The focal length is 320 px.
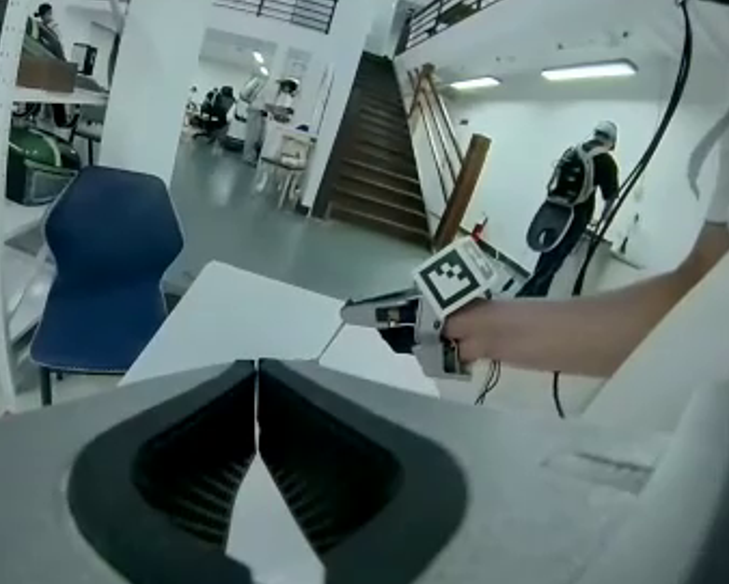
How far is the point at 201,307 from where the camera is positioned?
27.73 inches

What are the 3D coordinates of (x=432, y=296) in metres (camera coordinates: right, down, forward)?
(0.075, 0.006, 0.377)

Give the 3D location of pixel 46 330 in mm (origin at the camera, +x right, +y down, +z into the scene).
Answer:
(-844, 171, 644)

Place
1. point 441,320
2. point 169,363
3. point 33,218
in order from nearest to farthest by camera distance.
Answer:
point 441,320 < point 169,363 < point 33,218

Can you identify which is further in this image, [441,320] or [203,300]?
[203,300]

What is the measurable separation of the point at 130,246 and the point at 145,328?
27.8 centimetres

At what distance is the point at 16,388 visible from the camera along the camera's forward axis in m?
0.775

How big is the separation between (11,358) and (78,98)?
0.947 m

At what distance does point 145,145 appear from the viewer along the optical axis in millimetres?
880

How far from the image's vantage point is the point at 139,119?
81.9 cm

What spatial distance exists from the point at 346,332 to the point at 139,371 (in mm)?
524

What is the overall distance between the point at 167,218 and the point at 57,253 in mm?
394

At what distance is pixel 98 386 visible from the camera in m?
1.026

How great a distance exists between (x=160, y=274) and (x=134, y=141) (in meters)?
0.499

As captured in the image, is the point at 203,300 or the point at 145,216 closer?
the point at 203,300

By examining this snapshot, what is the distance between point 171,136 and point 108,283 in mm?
586

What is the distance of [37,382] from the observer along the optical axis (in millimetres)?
869

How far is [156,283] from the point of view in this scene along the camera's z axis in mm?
997

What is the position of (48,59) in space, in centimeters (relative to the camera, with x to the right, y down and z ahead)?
(-86.0, -61.8, 46.2)

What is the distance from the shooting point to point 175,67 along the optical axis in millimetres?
803

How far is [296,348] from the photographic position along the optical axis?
752mm

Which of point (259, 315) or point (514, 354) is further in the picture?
point (259, 315)

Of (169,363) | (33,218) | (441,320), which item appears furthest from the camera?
(33,218)
